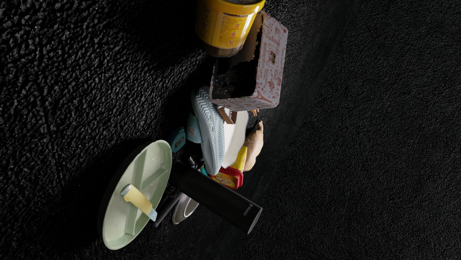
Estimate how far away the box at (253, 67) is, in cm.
72.3
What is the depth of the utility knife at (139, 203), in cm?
64.8
